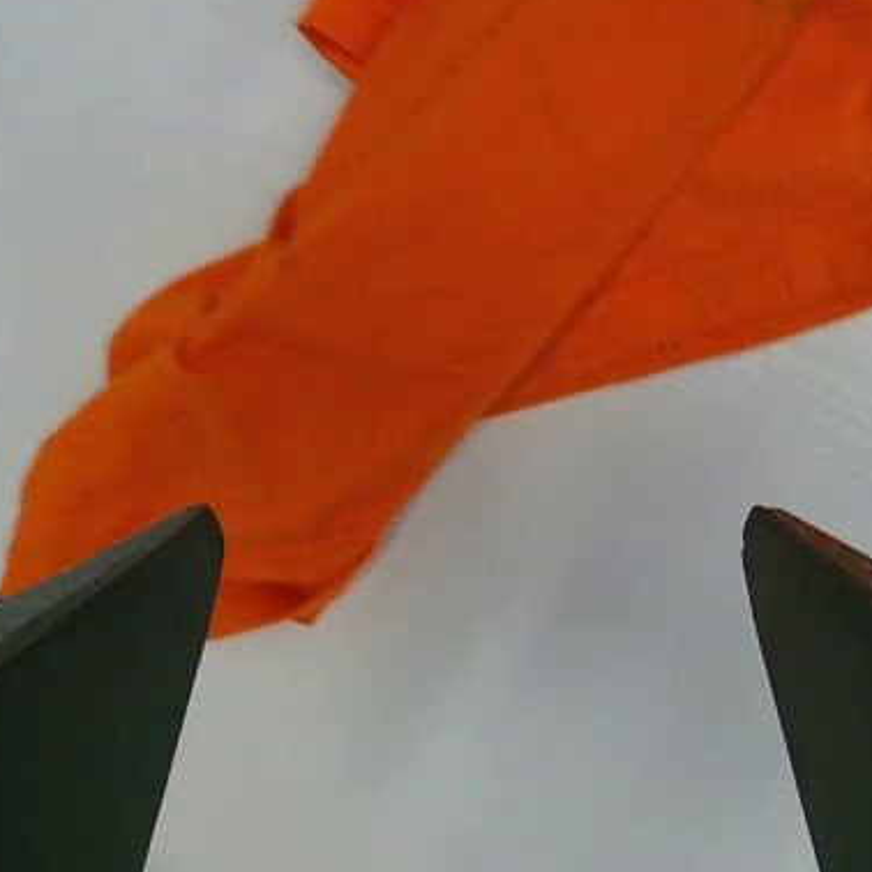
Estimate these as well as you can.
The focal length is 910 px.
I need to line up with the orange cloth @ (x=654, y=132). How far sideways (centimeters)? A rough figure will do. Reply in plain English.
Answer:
Looks like 5 centimetres to the right.
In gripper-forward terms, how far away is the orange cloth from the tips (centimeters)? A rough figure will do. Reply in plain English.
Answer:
Estimated 13 centimetres.
